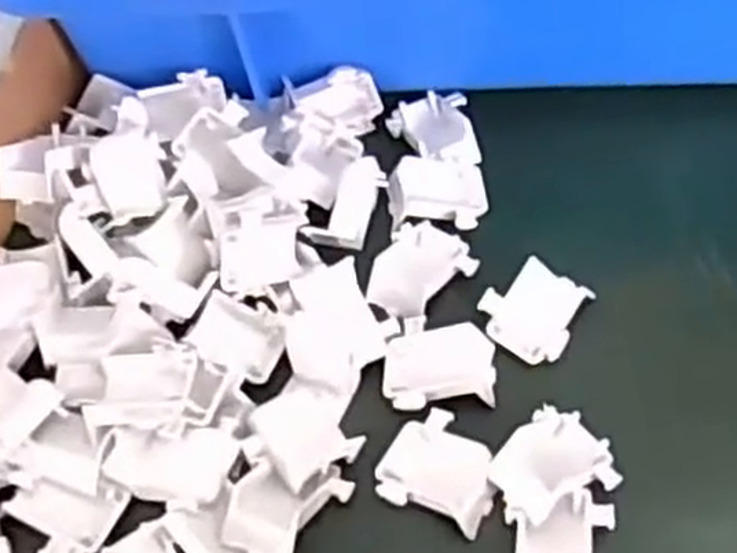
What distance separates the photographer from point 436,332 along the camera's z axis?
1.071 ft

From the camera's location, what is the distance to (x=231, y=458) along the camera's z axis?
0.302 m

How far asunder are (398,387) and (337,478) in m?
0.033

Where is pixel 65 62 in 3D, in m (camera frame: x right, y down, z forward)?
(-0.110, -0.079, 0.379)

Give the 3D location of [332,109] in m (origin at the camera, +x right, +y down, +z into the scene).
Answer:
(-0.013, -0.061, 0.370)

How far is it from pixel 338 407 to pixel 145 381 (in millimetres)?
57

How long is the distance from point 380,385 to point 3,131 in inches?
6.06

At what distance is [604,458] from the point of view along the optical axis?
299mm

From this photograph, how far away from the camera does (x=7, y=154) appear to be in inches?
13.91

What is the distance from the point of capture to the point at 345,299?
334mm

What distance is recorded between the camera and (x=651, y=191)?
0.357 m

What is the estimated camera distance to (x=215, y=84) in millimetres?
361

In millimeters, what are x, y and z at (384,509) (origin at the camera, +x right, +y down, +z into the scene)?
(5, 65, 300)

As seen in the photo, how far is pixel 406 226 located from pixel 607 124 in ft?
0.296

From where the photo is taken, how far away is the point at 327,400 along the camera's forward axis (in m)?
0.318

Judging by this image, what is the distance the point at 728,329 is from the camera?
32.5 centimetres
